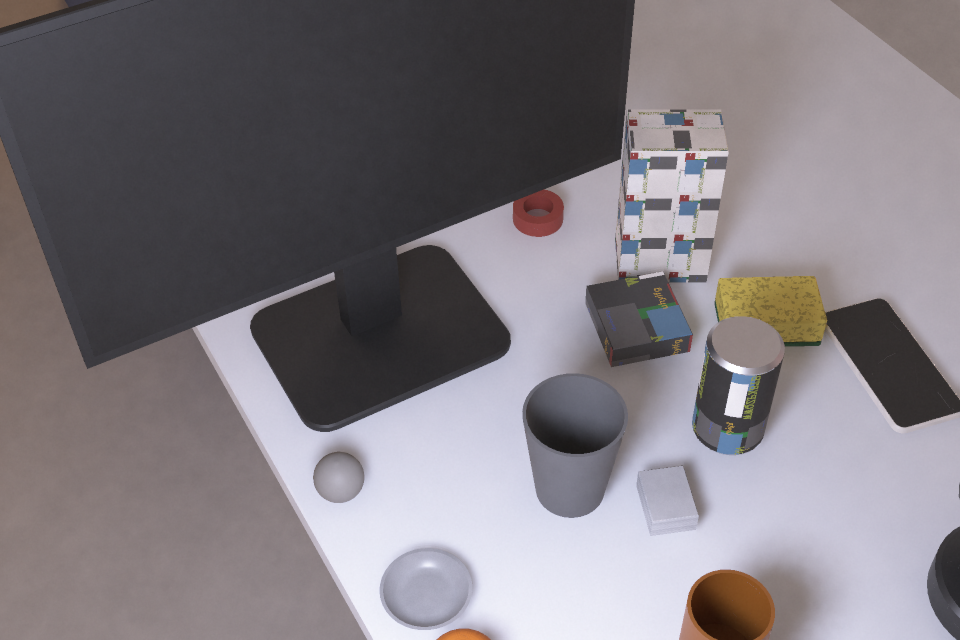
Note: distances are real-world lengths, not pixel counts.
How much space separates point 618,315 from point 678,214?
0.370 ft

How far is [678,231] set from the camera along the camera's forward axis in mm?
1262

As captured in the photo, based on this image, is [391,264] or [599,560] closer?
[599,560]

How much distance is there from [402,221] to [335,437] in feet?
0.682

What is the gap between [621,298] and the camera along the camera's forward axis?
126.6cm

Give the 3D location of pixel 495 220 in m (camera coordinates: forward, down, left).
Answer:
(1.381, -0.106, -0.017)

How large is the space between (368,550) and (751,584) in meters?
0.325

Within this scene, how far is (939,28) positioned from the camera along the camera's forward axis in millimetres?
2621

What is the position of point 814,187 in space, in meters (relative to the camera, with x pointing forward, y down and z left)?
(1.409, -0.144, -0.364)

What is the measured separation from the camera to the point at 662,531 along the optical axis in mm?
1113

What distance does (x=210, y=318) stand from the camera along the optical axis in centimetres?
113.4

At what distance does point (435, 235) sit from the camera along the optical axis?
4.485 ft

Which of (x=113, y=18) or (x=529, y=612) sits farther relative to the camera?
(x=529, y=612)

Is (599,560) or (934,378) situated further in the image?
(934,378)

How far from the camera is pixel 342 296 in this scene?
1232mm

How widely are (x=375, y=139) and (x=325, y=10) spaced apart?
14.2 centimetres

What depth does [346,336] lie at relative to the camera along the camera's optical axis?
1.261 m
